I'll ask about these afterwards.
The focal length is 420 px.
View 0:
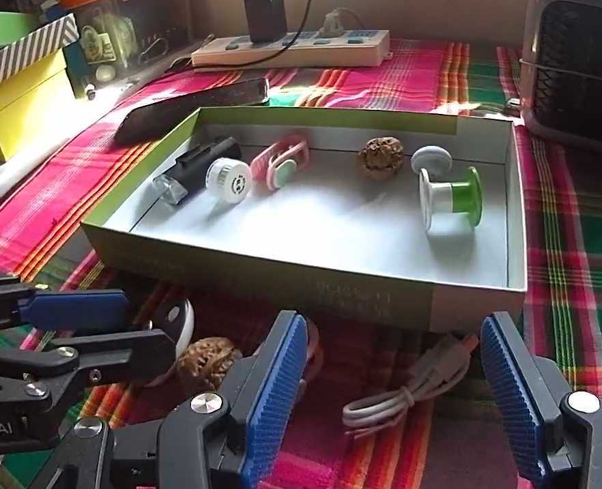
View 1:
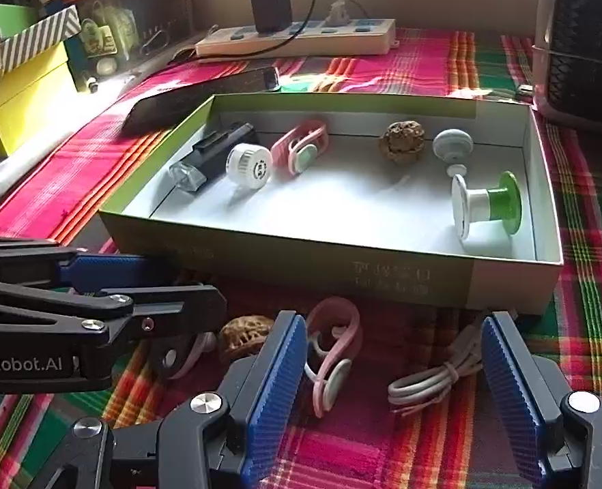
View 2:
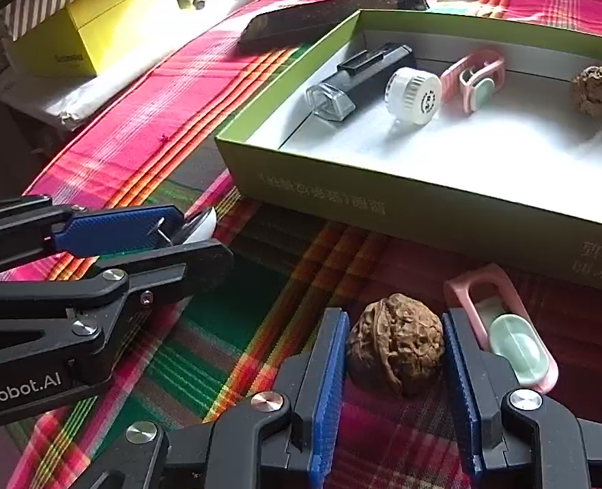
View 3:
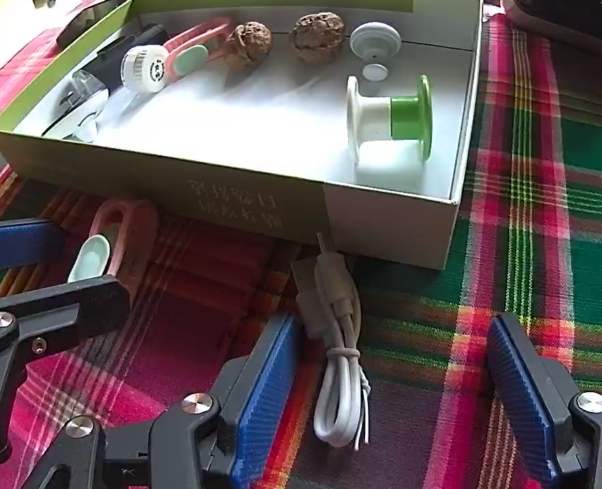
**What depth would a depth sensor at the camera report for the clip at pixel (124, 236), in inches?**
The range from the camera to the clip at pixel (124, 236) is 5.5 inches.

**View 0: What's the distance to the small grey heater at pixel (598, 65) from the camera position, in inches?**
The distance from the camera to the small grey heater at pixel (598, 65) is 8.3 inches.

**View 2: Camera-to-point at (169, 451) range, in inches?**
The picture puts the point at (169, 451) at a depth of 3.0 inches.

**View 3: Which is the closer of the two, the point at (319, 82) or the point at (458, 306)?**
Measured from the camera, the closer of the point at (319, 82) and the point at (458, 306) is the point at (458, 306).

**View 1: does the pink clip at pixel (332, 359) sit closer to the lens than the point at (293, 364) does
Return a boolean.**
False

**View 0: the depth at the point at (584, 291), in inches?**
From where the picture was taken, the point at (584, 291) is about 6.9 inches away.

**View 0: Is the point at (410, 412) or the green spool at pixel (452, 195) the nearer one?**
Between the point at (410, 412) and the green spool at pixel (452, 195), the lens is nearest to the point at (410, 412).

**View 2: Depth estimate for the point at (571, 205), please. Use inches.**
In camera coordinates, the point at (571, 205) has a depth of 5.9 inches.

